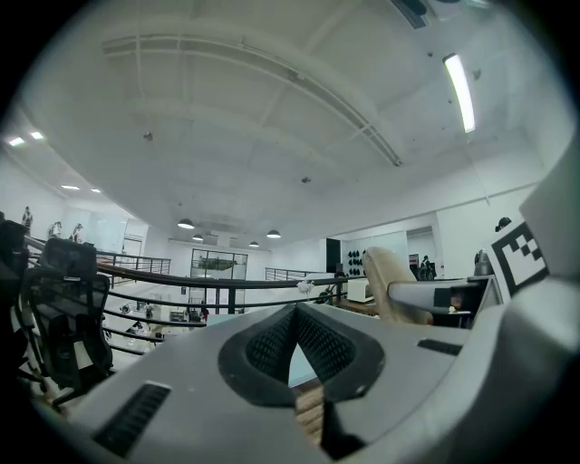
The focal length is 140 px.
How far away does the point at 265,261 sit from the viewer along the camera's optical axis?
23.776ft

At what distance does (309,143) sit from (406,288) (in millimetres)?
3062

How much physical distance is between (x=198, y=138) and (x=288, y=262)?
5.814 metres

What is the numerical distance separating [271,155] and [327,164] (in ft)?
4.414

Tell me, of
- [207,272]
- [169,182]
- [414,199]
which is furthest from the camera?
[207,272]

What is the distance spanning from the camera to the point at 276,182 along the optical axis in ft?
12.445

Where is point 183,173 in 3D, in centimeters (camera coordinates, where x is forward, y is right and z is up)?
(306.7, -302.3, 166.9)

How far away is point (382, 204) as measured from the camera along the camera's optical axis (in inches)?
110.02

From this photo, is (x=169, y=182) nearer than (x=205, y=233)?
Yes

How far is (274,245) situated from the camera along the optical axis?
289.20 inches

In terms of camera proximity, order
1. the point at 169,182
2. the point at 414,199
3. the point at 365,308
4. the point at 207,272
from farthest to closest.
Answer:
the point at 207,272, the point at 169,182, the point at 414,199, the point at 365,308

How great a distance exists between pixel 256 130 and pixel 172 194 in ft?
12.719

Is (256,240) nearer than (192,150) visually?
No

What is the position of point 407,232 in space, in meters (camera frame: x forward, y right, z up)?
(3.936, 4.031, 0.020)

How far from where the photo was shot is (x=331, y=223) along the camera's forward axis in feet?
13.248

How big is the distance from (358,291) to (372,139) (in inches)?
99.92

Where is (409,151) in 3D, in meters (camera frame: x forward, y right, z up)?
(2.035, 2.404, 1.666)

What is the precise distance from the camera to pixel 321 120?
1.984m

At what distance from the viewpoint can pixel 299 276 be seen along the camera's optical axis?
568.7 centimetres

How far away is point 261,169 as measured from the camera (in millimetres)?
3276

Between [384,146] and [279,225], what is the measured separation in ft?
17.252

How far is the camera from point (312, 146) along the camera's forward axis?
2.572 m

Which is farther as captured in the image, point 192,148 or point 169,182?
point 169,182
